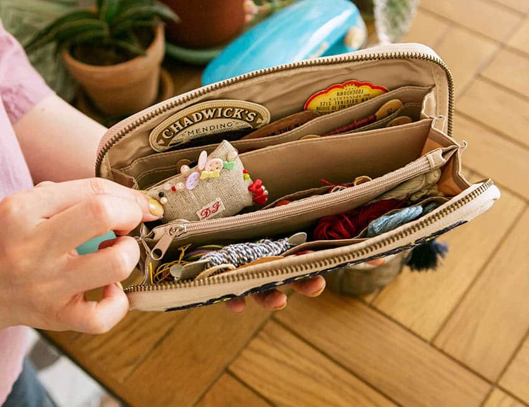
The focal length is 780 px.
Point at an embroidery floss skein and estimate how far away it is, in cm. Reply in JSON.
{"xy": [353, 220], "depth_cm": 47.4}
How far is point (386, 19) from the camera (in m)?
0.80
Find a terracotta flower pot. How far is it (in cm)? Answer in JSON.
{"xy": [122, 79], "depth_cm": 74.2}
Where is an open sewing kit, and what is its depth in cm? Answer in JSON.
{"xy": [292, 175], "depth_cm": 48.3}
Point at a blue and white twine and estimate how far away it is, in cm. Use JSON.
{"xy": [245, 252], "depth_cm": 44.3}
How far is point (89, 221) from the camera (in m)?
0.39
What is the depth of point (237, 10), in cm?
80.4
